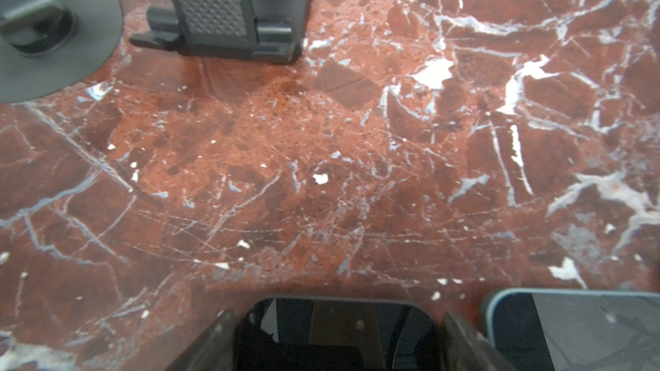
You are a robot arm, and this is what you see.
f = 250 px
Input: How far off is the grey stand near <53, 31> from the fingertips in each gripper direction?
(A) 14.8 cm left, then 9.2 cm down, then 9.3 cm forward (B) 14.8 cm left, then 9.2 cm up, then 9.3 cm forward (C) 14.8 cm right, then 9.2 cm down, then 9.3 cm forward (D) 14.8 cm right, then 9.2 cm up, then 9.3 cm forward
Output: B
